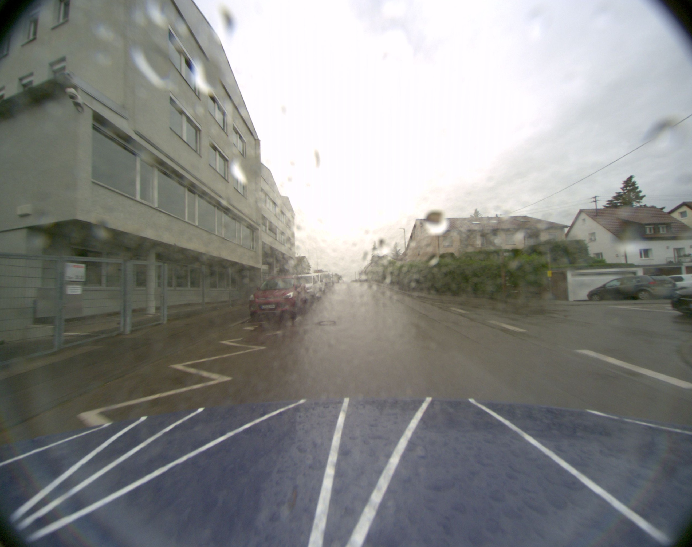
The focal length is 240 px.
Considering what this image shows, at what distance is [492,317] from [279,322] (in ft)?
39.4

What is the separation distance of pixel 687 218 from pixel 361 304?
4965 cm

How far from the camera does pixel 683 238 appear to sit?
1125 inches

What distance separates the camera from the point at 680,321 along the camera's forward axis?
23.9 ft

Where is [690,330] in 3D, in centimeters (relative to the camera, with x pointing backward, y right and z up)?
(-647, 915, -144)

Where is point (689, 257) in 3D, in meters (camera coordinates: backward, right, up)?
(-28.68, 40.34, 2.18)

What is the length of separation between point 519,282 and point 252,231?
19841mm

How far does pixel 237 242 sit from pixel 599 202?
43.6 metres

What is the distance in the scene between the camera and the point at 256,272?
22.0 metres

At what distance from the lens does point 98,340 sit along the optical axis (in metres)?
6.69

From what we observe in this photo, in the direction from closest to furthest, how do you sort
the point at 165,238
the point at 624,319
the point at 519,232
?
the point at 624,319 < the point at 165,238 < the point at 519,232

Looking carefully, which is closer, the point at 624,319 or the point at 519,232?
the point at 624,319

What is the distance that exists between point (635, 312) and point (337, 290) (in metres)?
20.3

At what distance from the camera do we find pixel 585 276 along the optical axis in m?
17.7

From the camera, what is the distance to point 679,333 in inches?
242

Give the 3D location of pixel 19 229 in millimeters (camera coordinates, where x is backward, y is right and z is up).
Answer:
(-7383, -9967, 1427)

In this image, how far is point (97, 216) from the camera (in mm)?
7912

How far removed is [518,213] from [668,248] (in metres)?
15.7

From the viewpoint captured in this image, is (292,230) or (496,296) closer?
(496,296)

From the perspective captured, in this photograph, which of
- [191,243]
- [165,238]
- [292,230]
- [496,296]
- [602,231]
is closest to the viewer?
[165,238]

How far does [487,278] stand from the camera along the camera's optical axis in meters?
14.2

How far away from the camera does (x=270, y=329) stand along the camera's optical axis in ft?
26.9
